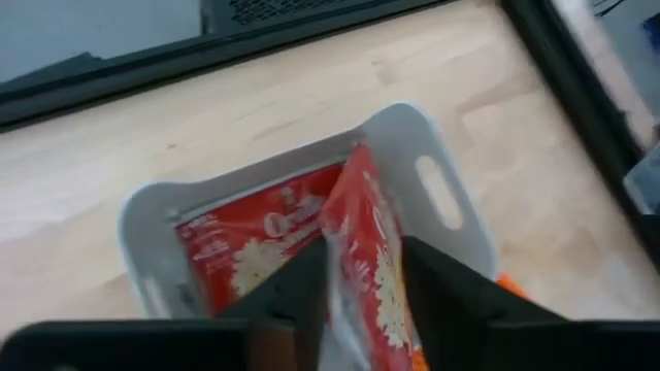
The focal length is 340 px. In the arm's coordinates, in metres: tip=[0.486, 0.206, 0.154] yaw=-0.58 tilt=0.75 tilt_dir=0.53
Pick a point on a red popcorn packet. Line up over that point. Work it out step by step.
Red popcorn packet: pixel (243, 237)
Spot straight below the gripper: (267, 273)
Offset right in the picture ≈ -0.021 m
Offset up in the picture ≈ 0.022 m
Picture right, in the arm's axes = (cos(yaw), sin(yaw)) = (cos(-0.58), sin(-0.58)) = (0.836, -0.548)
Picture up, in the arm's axes = (-sin(yaw), cos(yaw)) = (0.548, 0.836)
Move = offset right × picture right + offset up × picture up = -0.021 × (0.836, -0.548) + 0.022 × (0.548, 0.836) = (-0.005, 0.030) m
New position = tip + move = (0.486, 0.206) + (-0.005, 0.030) = (0.481, 0.236) m
Distance to move = √((-0.005)² + 0.030²) = 0.030 m
Lined up before moving (within 0.02 m)? 0.030 ≥ 0.02, so no
